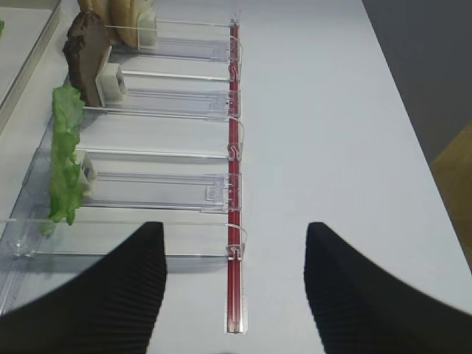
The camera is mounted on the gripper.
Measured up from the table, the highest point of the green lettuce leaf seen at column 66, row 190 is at 103 millimeters.
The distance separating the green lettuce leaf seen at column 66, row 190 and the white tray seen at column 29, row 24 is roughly 325 millimeters.
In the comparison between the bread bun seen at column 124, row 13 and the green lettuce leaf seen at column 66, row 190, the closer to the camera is the green lettuce leaf.
